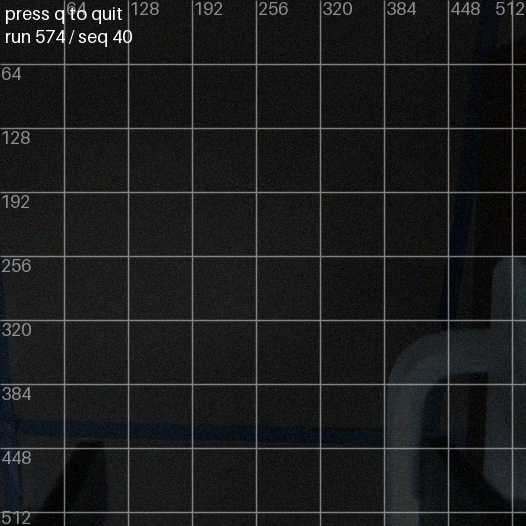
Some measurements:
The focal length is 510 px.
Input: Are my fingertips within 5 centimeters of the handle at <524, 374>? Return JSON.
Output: {"estimate": false}
